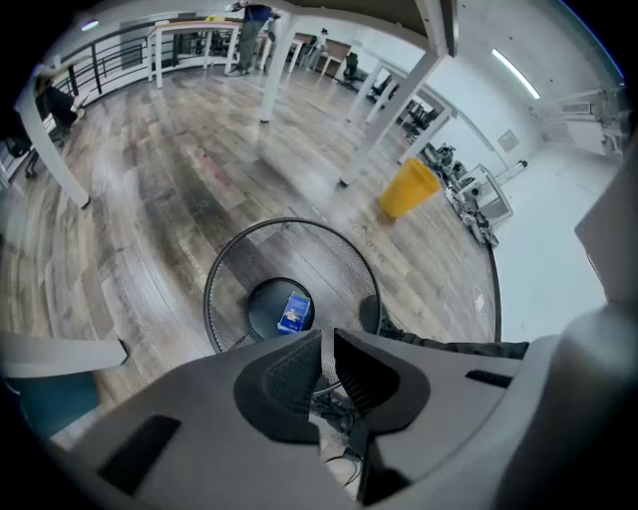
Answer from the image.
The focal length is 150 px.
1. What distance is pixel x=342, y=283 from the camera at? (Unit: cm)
53.4 cm
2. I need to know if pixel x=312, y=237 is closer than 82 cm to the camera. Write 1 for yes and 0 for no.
1
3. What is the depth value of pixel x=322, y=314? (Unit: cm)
46.2 cm
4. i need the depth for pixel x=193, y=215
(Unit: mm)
403 mm
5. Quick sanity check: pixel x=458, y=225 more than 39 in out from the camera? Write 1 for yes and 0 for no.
1
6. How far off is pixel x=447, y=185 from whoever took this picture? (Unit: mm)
1936 mm
